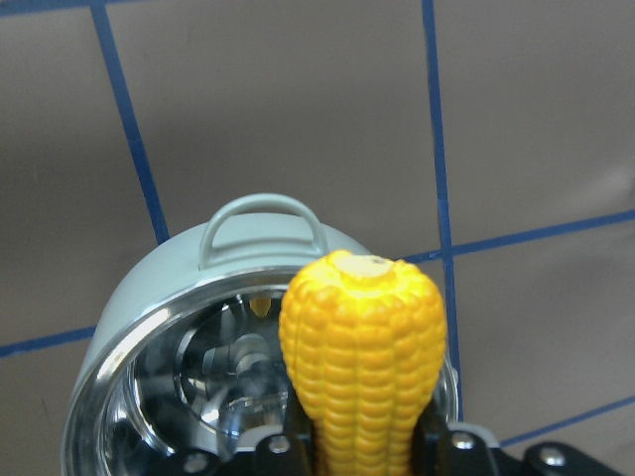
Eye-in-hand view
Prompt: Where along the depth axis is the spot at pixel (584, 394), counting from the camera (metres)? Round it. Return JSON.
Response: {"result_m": 0.51}

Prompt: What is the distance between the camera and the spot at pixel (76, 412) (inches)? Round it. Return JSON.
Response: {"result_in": 10}

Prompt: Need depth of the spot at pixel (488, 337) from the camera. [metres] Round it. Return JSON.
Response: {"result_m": 0.46}

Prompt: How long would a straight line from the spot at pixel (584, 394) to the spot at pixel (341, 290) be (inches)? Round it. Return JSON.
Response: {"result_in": 20}

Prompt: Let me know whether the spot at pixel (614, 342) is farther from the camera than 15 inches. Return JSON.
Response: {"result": true}

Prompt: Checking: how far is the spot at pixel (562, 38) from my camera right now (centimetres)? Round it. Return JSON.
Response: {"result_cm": 39}

